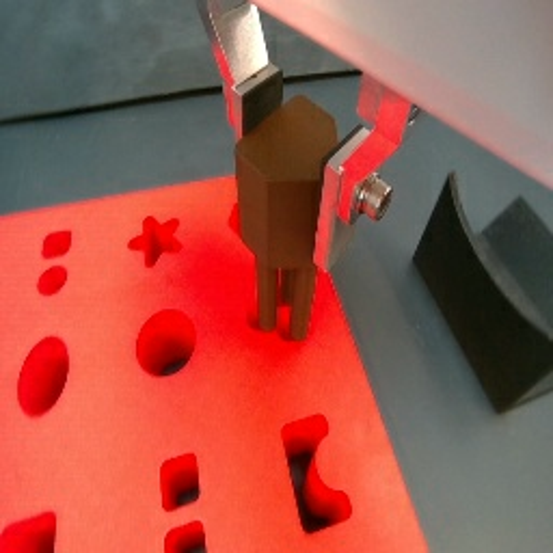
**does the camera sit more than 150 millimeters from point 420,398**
Yes.

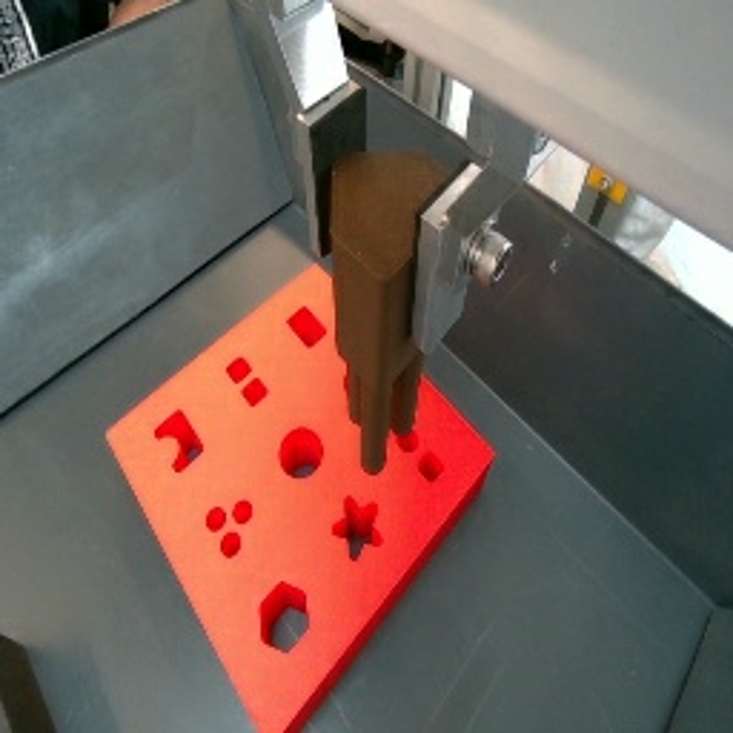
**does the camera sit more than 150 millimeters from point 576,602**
Yes.

